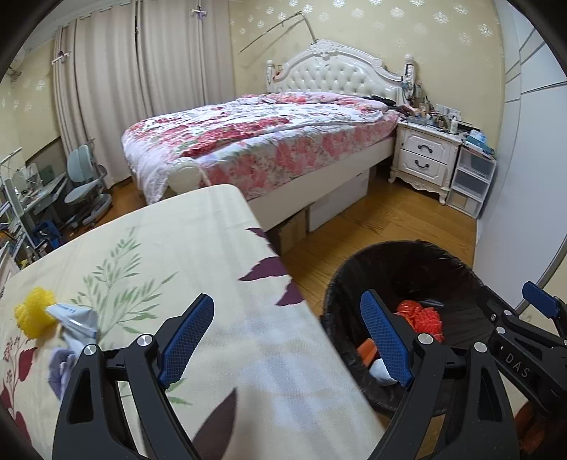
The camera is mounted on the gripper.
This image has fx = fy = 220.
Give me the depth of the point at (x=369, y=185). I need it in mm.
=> 1612 millimeters
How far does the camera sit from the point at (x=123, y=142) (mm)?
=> 1267 millimeters
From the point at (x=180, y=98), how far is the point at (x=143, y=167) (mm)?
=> 2389 millimeters
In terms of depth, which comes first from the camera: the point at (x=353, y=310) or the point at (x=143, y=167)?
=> the point at (x=353, y=310)
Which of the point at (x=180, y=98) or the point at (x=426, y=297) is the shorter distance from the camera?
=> the point at (x=426, y=297)
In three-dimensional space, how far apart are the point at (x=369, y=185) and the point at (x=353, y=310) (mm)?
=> 1540 millimeters
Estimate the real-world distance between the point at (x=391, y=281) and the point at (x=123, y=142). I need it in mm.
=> 1936 millimeters
